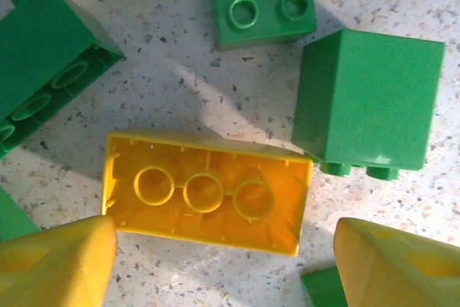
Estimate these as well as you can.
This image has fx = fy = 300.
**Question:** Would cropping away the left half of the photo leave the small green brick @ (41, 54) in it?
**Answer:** No

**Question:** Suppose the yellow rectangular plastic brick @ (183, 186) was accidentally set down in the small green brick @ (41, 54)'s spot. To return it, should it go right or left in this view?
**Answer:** Right

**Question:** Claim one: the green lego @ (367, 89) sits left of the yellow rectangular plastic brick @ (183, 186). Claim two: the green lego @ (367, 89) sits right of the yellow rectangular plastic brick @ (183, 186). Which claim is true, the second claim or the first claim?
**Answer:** The second claim

